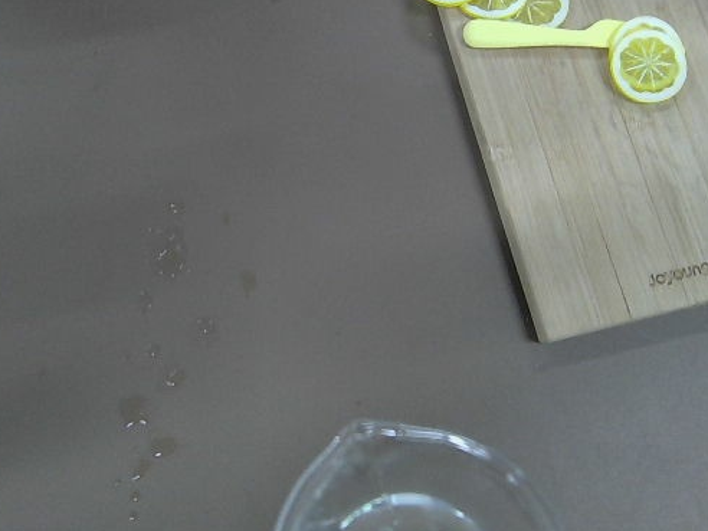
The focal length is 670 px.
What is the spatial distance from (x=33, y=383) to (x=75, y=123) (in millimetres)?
200

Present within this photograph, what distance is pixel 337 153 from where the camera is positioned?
0.515 metres

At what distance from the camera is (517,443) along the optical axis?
468mm

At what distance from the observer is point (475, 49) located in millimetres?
519

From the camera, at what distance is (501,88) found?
0.512 m

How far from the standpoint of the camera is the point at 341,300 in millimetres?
489

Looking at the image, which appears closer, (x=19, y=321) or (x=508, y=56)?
(x=19, y=321)

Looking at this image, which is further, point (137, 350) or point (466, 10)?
point (466, 10)

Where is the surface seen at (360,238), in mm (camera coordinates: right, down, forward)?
(5, -21, 500)

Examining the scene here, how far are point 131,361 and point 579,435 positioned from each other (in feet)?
1.053

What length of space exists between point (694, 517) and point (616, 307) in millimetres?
152

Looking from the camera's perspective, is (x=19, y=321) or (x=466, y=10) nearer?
(x=19, y=321)

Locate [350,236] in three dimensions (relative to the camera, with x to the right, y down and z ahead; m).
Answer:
(-0.003, -0.022, 0.500)

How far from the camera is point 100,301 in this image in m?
0.484

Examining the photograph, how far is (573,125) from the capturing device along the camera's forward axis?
50.6cm

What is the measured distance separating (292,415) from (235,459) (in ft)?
0.162

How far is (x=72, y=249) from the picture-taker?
0.492m

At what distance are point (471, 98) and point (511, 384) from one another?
21.8 cm

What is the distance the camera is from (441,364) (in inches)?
18.88

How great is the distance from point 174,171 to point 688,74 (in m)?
0.405

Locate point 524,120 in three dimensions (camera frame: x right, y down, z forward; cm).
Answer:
(13.0, -11.1, 50.6)
